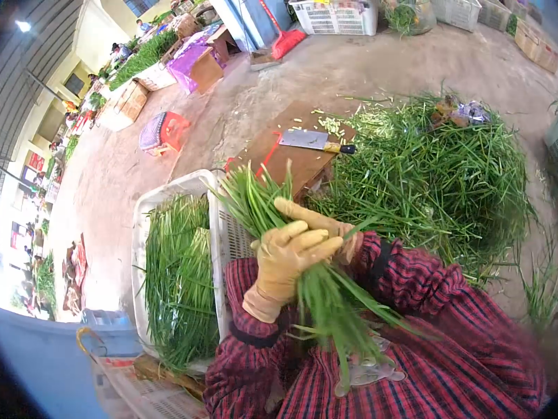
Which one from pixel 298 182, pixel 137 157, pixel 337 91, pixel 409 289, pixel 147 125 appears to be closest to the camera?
pixel 409 289

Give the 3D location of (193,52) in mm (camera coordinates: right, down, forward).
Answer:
(-727, -1250, 1289)

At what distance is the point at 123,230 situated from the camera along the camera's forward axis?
4.404 ft

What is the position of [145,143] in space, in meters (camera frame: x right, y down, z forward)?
(-0.888, -0.412, 1.162)

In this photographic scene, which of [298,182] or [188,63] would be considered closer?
[298,182]

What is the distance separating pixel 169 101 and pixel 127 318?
1.797 m

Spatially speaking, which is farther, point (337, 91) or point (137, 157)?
point (137, 157)

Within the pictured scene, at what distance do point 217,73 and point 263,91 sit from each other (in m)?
0.509

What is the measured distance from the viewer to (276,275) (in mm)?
297

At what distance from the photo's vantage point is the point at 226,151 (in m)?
1.194

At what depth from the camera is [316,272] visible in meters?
0.282

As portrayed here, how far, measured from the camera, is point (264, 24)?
50.76 inches

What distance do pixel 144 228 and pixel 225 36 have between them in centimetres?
161.8

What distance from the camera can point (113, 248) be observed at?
4.307 ft

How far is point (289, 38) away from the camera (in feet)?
4.116

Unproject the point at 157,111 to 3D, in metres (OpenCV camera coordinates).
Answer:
(-1.161, -0.890, 1.622)

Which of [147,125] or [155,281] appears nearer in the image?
[155,281]

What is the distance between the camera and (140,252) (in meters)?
0.751

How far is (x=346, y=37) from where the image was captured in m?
1.157

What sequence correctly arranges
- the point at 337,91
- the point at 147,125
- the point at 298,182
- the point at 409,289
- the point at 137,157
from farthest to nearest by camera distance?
the point at 137,157 → the point at 147,125 → the point at 337,91 → the point at 298,182 → the point at 409,289

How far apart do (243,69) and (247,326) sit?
1647mm

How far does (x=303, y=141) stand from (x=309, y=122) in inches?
3.45

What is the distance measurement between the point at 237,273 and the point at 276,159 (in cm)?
40.1
